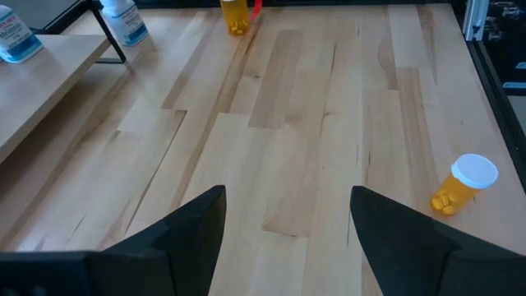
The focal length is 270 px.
Q1. What direction, left or right, puts the gripper in line with the white cap near (473, 168)?
A1. Right

Q2. how far in front of the tool tip is the white cap near (473, 168), along the approach
No need to be exact.
A2. 82 millimeters

